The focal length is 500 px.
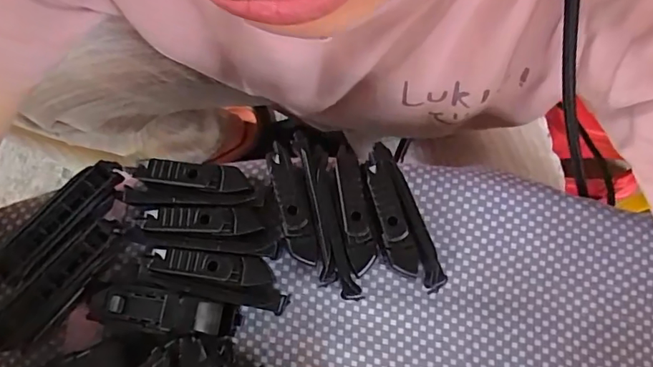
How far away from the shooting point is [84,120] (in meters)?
0.428

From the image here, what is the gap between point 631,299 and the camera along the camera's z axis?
25.9cm

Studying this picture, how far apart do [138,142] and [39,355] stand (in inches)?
11.95

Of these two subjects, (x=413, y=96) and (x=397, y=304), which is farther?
(x=413, y=96)

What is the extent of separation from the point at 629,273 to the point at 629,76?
0.118m

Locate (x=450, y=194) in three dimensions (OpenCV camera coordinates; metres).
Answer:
(0.069, 0.006, 0.275)

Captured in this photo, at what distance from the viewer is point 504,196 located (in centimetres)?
27.4

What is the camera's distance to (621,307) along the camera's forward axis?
25.8 centimetres

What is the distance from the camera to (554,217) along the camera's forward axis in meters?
0.270

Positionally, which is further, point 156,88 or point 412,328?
point 156,88

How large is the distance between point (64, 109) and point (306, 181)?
10.32 inches

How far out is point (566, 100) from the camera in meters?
0.221

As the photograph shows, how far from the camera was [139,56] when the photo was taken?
0.429 meters

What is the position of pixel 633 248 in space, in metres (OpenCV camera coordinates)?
(0.164, 0.035, 0.263)

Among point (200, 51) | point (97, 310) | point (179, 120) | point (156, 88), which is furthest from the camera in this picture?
point (179, 120)

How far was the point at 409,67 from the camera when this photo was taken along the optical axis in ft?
0.916

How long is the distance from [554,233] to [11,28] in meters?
0.300

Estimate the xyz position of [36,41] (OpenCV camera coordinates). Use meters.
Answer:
(-0.152, -0.075, 0.261)

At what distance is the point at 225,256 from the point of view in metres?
0.249

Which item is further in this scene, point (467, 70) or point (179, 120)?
point (179, 120)

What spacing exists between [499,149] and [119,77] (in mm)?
318

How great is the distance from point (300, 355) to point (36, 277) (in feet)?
0.445

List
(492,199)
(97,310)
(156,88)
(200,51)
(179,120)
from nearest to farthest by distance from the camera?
(97,310), (492,199), (200,51), (156,88), (179,120)
